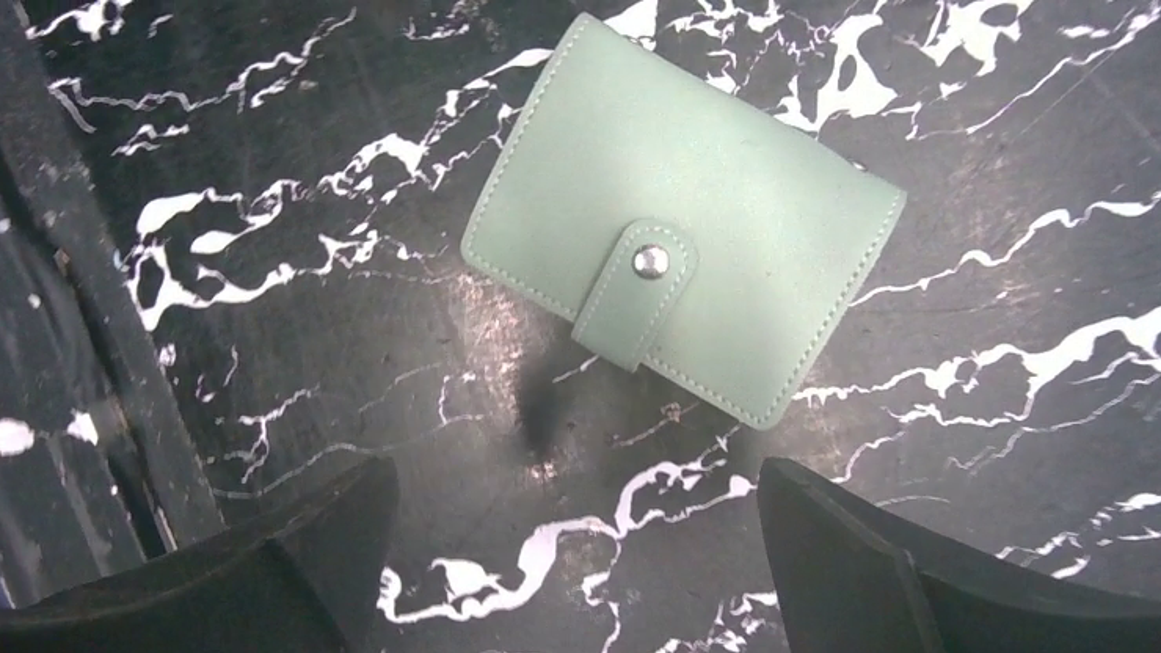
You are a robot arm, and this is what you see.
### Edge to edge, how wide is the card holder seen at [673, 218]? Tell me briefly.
Around 0.102 m, I'd say.

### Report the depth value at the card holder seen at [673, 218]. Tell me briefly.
Estimated at 0.186 m.

